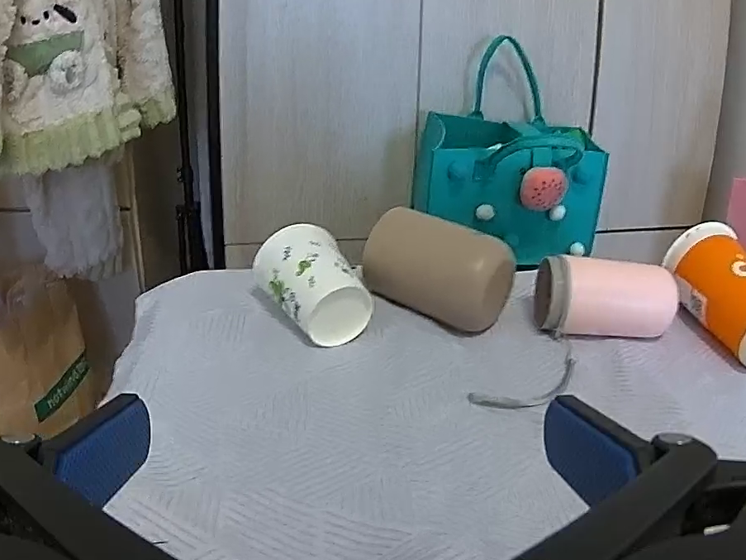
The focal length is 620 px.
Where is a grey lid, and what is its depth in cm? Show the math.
Location: (553, 295)
Opposite edges: (552, 257), (552, 331)
Apparent span = 331 − 257 = 74 px
Actual span ≈ 5.6 cm
Distance from the camera = focal length × actual span ÷ apparent span = 620 × 5.6 ÷ 74 = 46.9 cm
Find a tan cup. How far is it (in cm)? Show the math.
Location: (437, 281)
Opposite edges: (365, 244), (509, 296)
Apparent span = √((509 − 365)² + (296 − 244)²) = 153 px
Actual span ≈ 12.2 cm
Distance from the camera = focal length × actual span ÷ apparent span = 620 × 12.2 ÷ 153 = 49.4 cm
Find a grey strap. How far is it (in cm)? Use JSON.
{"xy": [510, 403], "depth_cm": 38.3}
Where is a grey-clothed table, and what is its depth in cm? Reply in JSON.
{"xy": [334, 433], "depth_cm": 35.7}
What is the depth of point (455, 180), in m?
0.894
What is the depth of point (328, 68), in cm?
99.1
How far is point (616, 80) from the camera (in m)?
1.072
